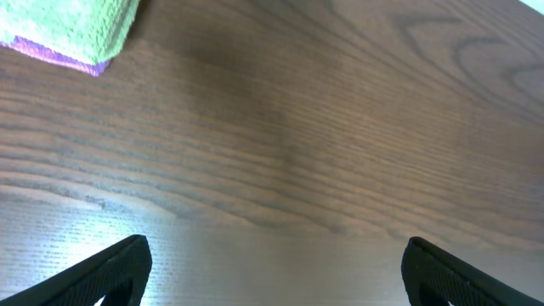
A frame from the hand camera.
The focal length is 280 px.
Aligning the TCP with the purple cloth at (42, 55) requires a shift to the left.
Measured in the wrist cam image, the purple cloth at (42, 55)'s vertical distance from the end effector's aim line is 50mm up.
In the pointing direction, the distance still to close between the jaws and the purple cloth at (42, 55) is 131mm.
